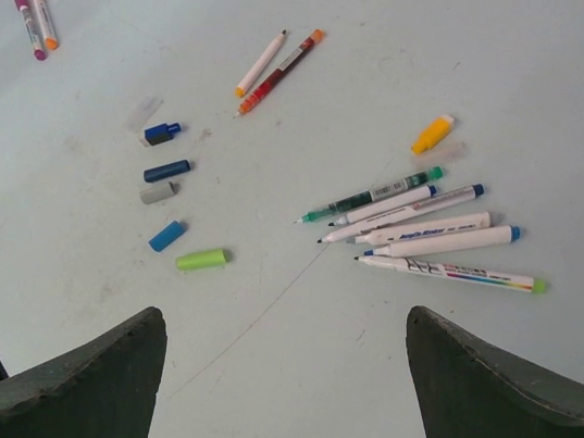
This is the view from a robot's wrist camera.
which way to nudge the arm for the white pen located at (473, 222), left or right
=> right
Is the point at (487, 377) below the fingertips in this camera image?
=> yes
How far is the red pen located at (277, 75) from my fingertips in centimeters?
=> 35.2cm
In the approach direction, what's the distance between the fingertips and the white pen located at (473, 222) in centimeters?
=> 16.0cm
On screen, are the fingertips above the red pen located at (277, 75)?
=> no
